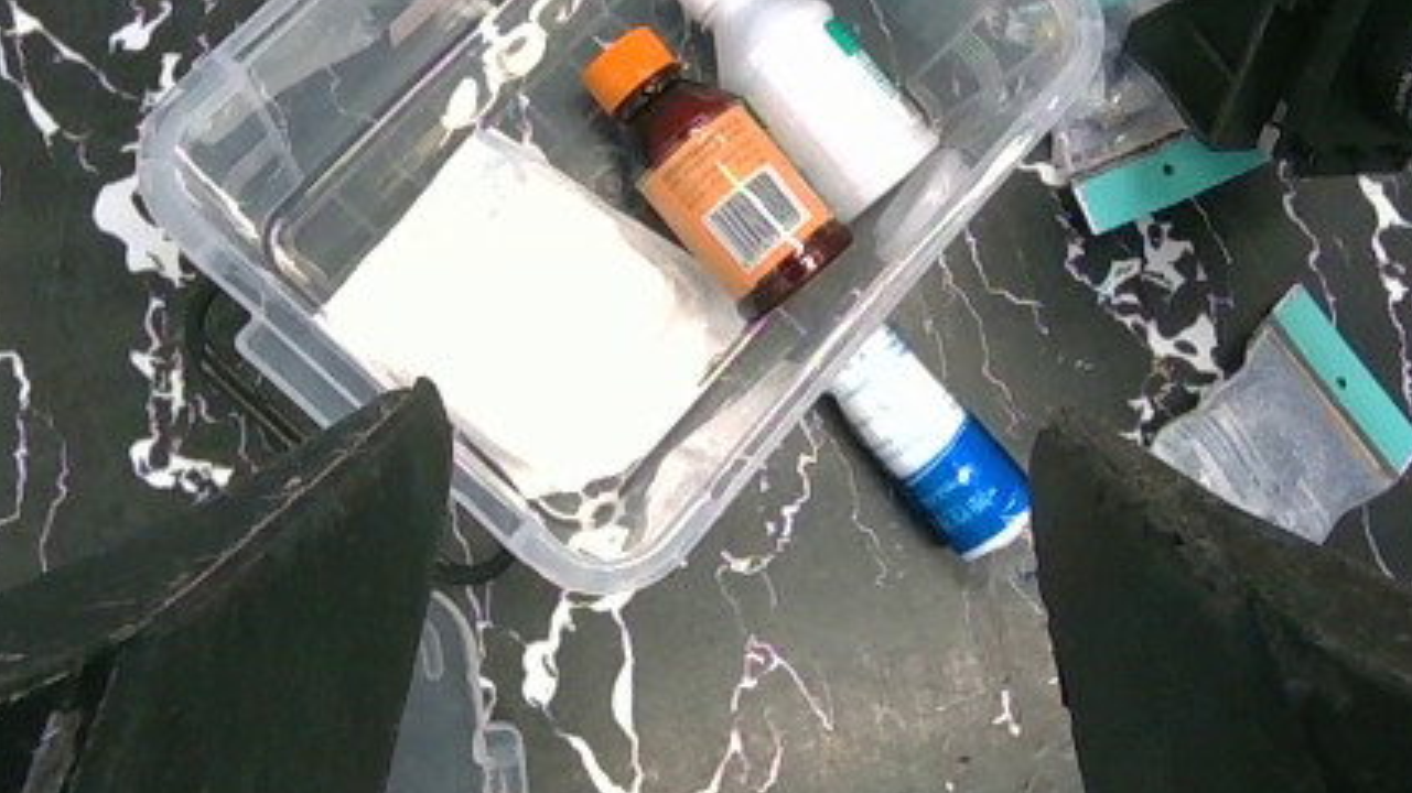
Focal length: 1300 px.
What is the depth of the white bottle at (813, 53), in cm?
42.3
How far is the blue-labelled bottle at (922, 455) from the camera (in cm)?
41.9
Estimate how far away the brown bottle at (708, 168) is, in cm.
41.5
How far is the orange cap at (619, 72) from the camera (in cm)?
42.3
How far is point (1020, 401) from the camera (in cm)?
46.3
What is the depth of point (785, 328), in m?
0.432
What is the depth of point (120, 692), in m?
0.074
